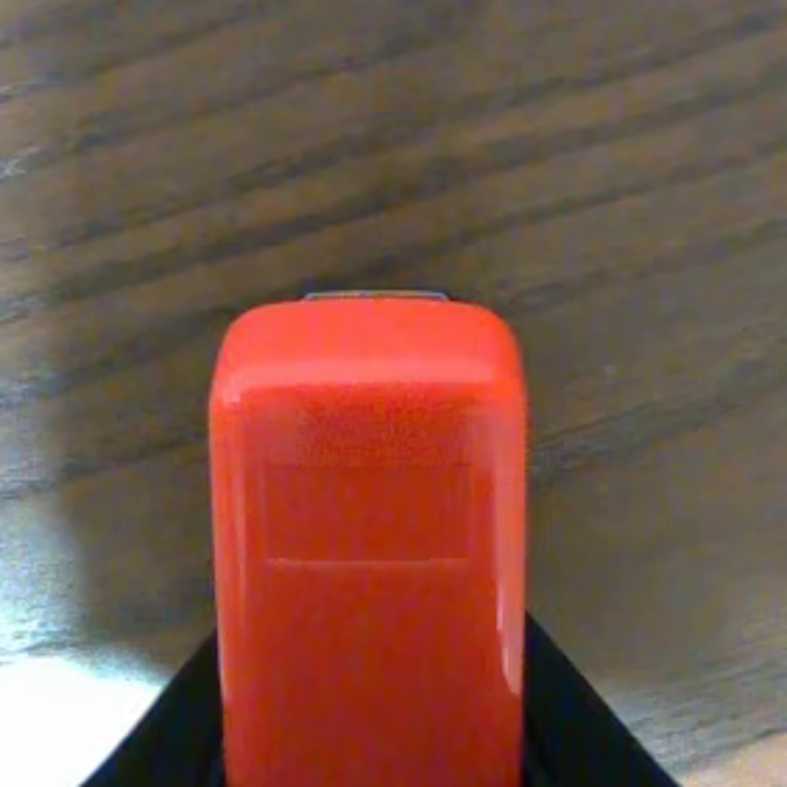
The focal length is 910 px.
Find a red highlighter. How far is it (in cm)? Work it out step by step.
Pixel: (369, 397)
Edge pixels: (216, 570), (523, 570)
Span in pixels = 523 - 216 = 307 px
Actual span ≈ 2.2 cm
Distance = focal length × actual span / span in pixels = 910 × 2.2 / 307 = 6.5 cm
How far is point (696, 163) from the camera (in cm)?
9.3
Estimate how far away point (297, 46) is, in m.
0.090
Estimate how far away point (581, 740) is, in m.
0.067
